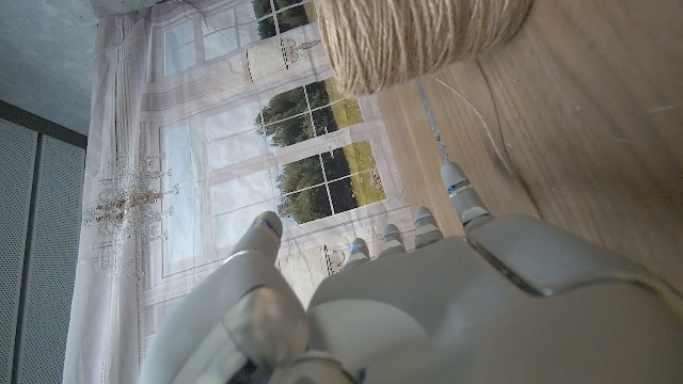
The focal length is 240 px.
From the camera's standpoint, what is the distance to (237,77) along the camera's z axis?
685 mm

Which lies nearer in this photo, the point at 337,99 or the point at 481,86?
the point at 481,86

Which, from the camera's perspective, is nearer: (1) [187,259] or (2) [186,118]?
(1) [187,259]

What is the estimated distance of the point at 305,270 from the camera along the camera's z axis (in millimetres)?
517

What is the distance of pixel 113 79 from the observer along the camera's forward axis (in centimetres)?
75.2

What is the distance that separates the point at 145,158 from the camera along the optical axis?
2.138 feet

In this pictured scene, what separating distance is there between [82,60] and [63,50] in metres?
0.055

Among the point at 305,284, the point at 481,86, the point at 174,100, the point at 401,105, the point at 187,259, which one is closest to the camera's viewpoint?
the point at 481,86

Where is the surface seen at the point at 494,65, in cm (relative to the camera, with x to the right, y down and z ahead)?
(10.8, -8.4, 16.3)

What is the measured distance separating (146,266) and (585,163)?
755mm

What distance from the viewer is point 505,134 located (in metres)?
0.169

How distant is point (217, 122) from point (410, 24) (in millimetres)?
656

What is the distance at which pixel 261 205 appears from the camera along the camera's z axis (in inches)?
22.43

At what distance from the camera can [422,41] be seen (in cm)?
12.5

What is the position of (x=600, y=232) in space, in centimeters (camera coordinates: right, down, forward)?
(13.2, 1.5, 11.8)

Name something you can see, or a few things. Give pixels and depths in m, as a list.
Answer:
- spool [415,31]: 0.123 m

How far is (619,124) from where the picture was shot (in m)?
0.099

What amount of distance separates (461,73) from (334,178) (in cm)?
38.2
